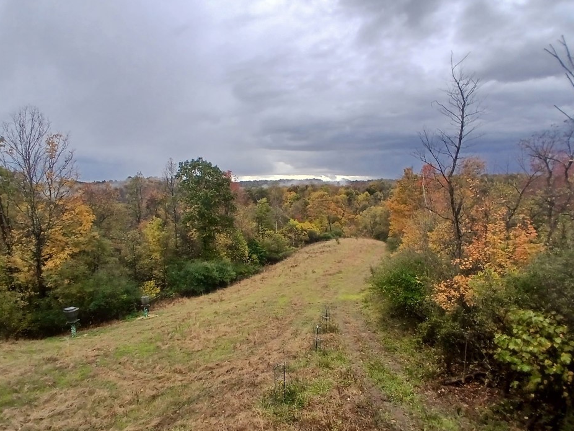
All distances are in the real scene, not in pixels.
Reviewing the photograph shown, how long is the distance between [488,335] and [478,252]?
288cm

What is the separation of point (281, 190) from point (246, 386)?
217 feet

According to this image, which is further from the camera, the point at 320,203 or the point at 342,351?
the point at 320,203

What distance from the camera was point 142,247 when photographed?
25306mm

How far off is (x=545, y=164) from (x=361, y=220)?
3598 cm

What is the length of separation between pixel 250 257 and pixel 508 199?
22004mm

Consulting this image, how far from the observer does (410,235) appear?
23.7 meters

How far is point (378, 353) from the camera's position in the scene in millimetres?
12322

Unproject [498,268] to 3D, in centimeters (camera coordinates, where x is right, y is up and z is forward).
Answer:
(610, -155, 1004)

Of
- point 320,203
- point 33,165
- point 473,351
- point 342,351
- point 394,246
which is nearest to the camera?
point 473,351

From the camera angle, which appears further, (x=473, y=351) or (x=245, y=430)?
(x=473, y=351)

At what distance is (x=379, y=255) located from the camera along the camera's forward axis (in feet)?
118

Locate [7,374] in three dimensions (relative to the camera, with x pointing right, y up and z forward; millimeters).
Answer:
(-8411, -4796, 10325)

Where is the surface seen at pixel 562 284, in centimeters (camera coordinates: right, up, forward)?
(503, -126, 634)

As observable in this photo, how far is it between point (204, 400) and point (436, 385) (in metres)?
6.34

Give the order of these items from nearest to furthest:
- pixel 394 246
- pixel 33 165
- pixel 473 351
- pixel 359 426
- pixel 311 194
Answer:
pixel 359 426 → pixel 473 351 → pixel 33 165 → pixel 394 246 → pixel 311 194

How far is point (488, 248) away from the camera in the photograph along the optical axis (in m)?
10.7

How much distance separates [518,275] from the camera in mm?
7994

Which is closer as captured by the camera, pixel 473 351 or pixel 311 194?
pixel 473 351

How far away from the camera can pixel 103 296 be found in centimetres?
1835

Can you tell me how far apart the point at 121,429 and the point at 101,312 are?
12382 mm

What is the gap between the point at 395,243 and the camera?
3242cm

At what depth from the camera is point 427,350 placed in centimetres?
1147
